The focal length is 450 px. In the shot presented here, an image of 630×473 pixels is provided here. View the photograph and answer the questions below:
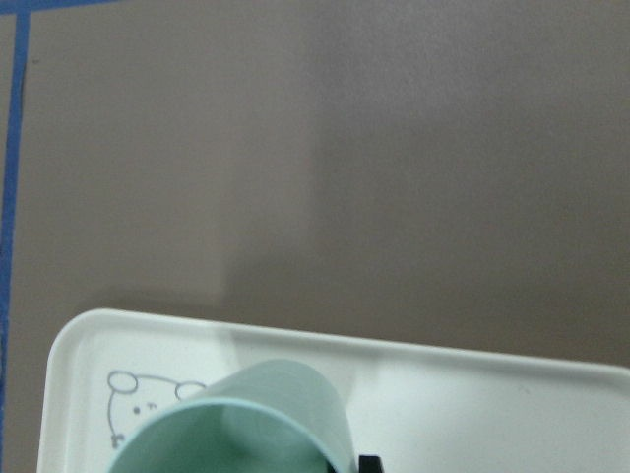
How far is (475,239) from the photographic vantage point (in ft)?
0.753

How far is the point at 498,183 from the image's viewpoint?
8.97 inches

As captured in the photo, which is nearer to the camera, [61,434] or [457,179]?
[457,179]

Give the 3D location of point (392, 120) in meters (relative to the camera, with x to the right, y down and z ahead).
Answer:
(0.040, -0.060, 0.237)

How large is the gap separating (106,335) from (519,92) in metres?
0.257

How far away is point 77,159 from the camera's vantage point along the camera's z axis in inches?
10.52

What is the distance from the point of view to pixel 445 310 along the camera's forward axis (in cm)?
23.1

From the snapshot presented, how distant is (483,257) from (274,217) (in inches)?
4.35

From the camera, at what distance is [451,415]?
22.5 cm

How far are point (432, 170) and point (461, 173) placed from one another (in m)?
0.014

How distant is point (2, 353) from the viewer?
10.77 inches

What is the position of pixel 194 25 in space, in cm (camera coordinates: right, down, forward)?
(-6.8, -11.8, 25.6)

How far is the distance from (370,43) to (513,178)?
102 mm

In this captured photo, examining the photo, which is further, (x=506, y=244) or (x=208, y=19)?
(x=208, y=19)

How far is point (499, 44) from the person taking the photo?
0.749 ft

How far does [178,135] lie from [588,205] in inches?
8.52

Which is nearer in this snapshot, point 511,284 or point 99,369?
point 511,284

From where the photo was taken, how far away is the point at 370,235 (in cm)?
23.8

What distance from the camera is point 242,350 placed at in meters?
0.245

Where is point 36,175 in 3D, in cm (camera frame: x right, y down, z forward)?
(-16.7, -3.5, 27.2)

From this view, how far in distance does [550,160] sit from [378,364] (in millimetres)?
133
